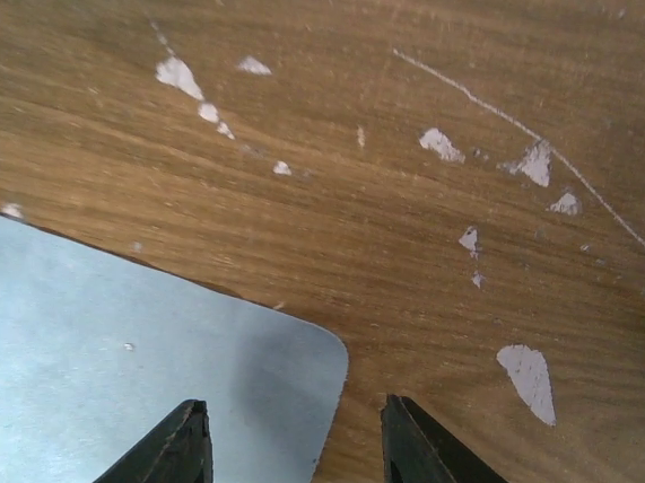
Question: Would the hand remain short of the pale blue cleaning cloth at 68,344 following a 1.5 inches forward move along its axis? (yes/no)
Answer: no

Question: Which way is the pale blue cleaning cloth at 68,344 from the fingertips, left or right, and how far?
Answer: 2.3 inches to the left

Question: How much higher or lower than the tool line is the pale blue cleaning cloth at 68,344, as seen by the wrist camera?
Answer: 0.2 inches up

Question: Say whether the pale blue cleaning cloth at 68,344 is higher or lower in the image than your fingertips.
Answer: higher

